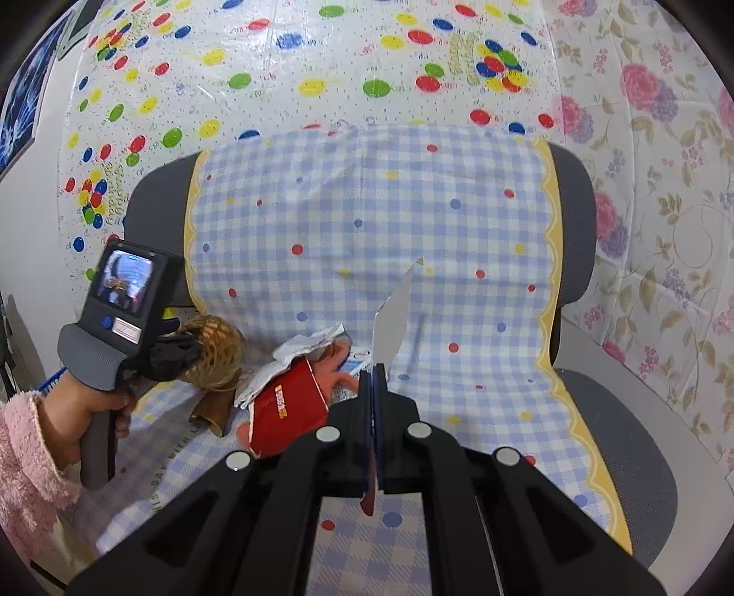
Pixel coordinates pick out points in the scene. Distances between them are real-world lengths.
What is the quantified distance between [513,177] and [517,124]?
11.37 inches

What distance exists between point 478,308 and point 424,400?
0.499ft

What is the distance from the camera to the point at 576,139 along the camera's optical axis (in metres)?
0.438

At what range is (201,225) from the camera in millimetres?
378

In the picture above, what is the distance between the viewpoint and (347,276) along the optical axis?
0.381 meters

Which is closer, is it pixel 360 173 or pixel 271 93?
pixel 360 173

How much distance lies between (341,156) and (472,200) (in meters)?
0.189

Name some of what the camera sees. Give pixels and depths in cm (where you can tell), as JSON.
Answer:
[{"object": "grey office chair", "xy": [610, 427]}, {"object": "torn white cardboard scrap", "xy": [395, 312]}, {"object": "brown scrap", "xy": [216, 411], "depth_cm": 26.1}, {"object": "red torn carton", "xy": [287, 411], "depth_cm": 23.1}, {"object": "blue-checked cloth", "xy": [367, 220], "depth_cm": 35.9}]

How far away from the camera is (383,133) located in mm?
349

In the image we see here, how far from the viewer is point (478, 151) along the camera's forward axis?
0.336 m

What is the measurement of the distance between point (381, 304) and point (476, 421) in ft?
0.663

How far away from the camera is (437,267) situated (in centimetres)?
36.5

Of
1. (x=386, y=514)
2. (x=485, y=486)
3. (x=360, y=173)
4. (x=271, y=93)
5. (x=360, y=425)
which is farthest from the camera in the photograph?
(x=271, y=93)

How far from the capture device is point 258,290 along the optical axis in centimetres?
39.0

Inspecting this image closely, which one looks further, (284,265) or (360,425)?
(284,265)

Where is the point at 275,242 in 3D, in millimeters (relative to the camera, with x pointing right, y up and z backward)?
(-124, 92, -367)

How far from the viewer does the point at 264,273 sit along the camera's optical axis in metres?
0.380

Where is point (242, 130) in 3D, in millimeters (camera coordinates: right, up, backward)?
(-238, 344, -426)
